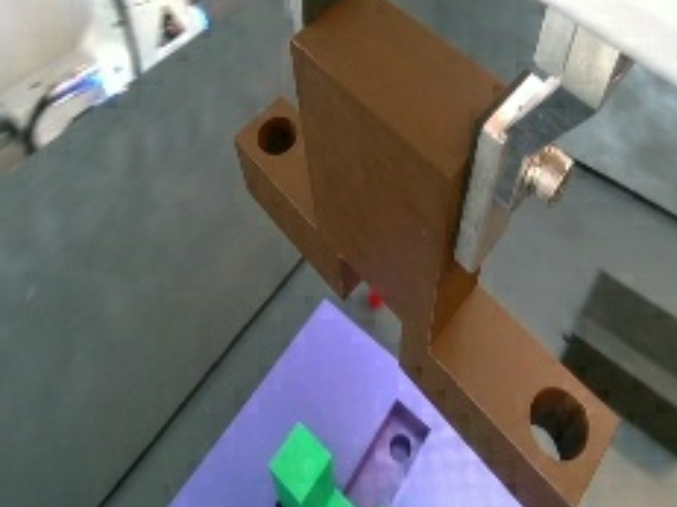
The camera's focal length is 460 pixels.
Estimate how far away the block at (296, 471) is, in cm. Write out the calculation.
Real span ≈ 5.1 cm
Edges: (276, 451), (327, 503)
Apparent span = sqrt((327 - 276)^2 + (503 - 451)^2) = 73 px
Distance = focal length * real span / apparent span = 460 * 5.1 / 73 = 32.1 cm
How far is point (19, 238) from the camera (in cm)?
35.5
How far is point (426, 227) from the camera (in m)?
0.14
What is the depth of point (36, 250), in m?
0.36
